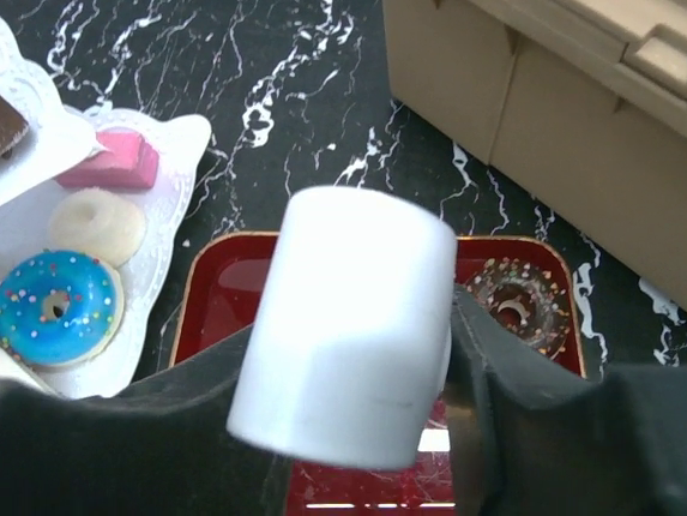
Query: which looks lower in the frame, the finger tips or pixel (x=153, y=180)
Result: the finger tips
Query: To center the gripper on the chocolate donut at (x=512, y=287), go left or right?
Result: right
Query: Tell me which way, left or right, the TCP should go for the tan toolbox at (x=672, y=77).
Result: right
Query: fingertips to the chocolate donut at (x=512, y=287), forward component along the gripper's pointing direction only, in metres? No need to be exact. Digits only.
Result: 0.09
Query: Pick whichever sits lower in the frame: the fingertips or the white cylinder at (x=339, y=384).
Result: the white cylinder at (x=339, y=384)
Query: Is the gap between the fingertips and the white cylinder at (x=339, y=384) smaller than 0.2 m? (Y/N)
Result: Y
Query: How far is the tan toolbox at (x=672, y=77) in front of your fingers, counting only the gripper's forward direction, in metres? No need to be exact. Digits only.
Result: 0.09
